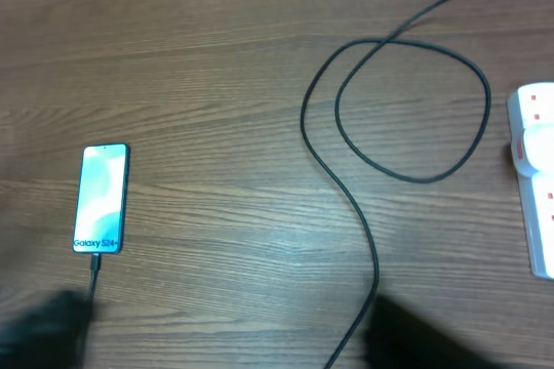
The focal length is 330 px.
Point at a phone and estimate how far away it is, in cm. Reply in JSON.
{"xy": [105, 163], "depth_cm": 48.5}
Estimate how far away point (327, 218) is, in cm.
40.2
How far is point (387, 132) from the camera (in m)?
0.409
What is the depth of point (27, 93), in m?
0.565
